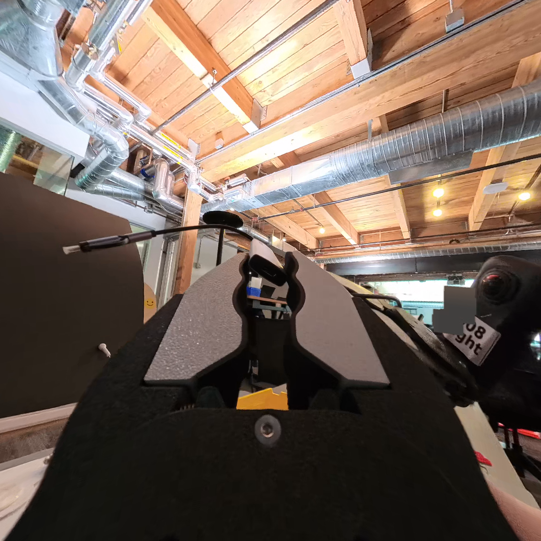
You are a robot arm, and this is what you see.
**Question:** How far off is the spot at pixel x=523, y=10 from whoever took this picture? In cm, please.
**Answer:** 147.2 cm

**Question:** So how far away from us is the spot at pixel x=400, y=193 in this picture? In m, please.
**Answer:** 3.864 m

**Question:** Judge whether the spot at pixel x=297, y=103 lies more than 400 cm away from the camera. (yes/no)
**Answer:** no

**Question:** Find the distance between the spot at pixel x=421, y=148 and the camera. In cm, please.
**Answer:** 209.3 cm

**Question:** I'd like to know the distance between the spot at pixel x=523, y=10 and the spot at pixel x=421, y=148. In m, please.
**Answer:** 0.870 m

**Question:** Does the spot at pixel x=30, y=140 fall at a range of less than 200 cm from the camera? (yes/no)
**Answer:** no

